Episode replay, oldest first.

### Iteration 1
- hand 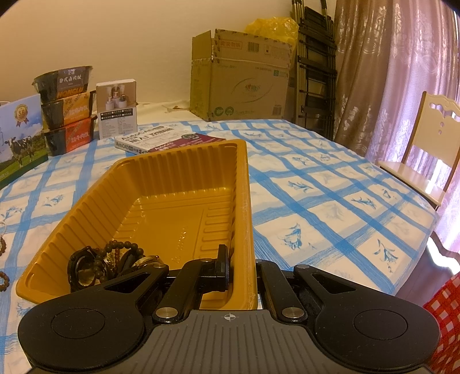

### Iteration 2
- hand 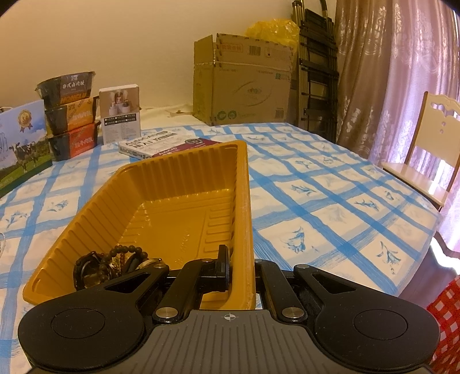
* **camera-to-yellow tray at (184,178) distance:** 31.9cm
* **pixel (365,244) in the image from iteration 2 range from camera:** 28.2cm
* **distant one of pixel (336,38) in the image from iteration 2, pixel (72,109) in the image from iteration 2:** Pixel (336,38) in the image from iteration 2
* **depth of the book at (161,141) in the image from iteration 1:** 51.8cm
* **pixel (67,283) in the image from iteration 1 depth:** 14.6cm
